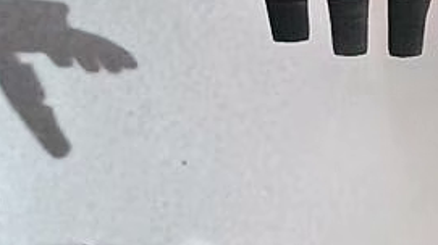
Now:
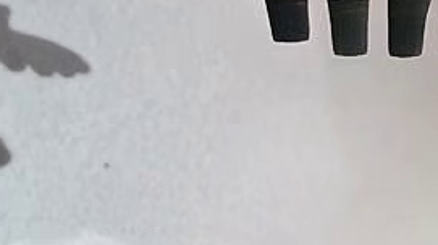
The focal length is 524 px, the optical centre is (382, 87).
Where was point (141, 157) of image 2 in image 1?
[214, 156]
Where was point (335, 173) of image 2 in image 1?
[393, 178]
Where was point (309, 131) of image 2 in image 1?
[369, 136]
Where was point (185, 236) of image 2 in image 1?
[251, 233]
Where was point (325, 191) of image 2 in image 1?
[383, 195]
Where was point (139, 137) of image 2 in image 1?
[213, 137]
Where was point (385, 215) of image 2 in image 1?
out of view
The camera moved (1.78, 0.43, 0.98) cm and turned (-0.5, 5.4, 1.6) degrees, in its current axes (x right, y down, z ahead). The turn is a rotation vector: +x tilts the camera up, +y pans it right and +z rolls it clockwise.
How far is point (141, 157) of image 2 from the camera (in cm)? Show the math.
In image 1: (214, 156)
Lens distortion: small
Corrected for the turn = (214, 156) rotated by (0.5, -5.4, -1.6) degrees = (160, 159)
Disparity in x = 160 - 141 = 19 px
Pixels from centre = 160 - 382 = -222 px
Depth = (focal length · move right - pixels from centre · move ahead) / disparity = (524 · 1.78 - (-222) · 0.98) / 19 = (932.72 - (-217.56)) / 19 = 1150.28 / 19 = 60.5 cm
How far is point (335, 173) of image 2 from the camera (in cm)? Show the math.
In image 1: (393, 178)
Lens distortion: small
Corrected for the turn = (393, 178) rotated by (0.5, -5.4, -1.6) degrees = (346, 174)
Disparity in x = 346 - 335 = 11 px
Pixels from centre = 346 - 382 = -36 px
Depth = (focal length · move right - pixels from centre · move ahead) / disparity = (524 · 1.78 - (-36) · 0.98) / 11 = (932.72 - (-35.28)) / 11 = 968 / 11 = 88.0 cm
